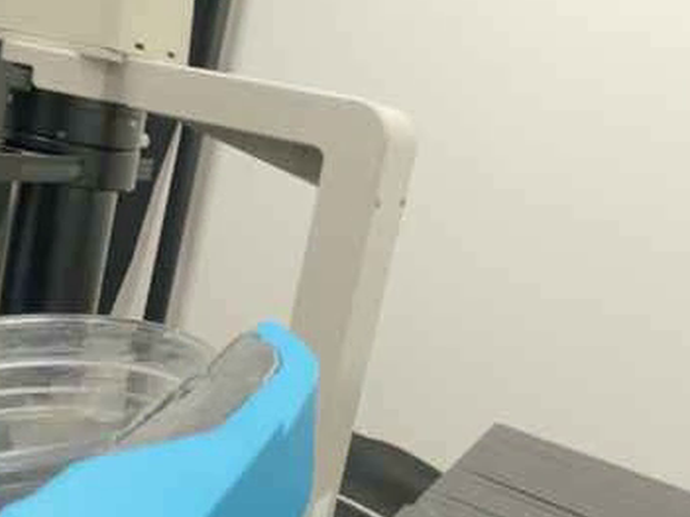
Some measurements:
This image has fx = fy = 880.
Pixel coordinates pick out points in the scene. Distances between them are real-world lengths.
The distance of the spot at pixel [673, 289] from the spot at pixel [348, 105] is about 70.6 centimetres.
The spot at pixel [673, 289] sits 92.3 centimetres from the camera.
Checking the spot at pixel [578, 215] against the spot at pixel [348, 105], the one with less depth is the spot at pixel [348, 105].
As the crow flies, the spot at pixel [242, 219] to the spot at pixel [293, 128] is 84.8 centimetres.
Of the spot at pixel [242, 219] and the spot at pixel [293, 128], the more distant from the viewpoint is the spot at pixel [242, 219].
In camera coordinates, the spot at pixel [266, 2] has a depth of 108.0 centimetres.
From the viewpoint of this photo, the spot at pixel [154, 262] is 116.9 centimetres away.
